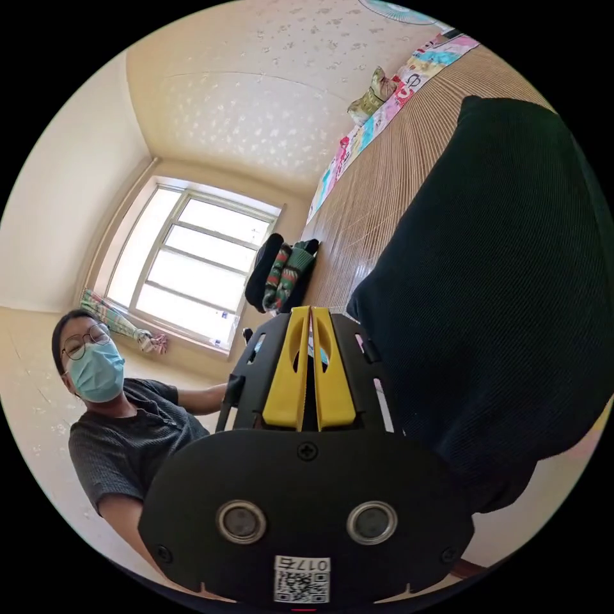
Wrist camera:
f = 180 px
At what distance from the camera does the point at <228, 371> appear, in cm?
Approx. 196.3 centimetres
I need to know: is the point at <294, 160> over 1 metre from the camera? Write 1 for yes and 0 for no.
1
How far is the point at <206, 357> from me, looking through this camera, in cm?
Approx. 191.4 centimetres
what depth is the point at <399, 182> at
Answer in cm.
Approx. 34.3 centimetres
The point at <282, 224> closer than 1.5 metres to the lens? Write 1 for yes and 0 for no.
0
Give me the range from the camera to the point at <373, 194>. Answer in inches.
Approx. 19.1 inches
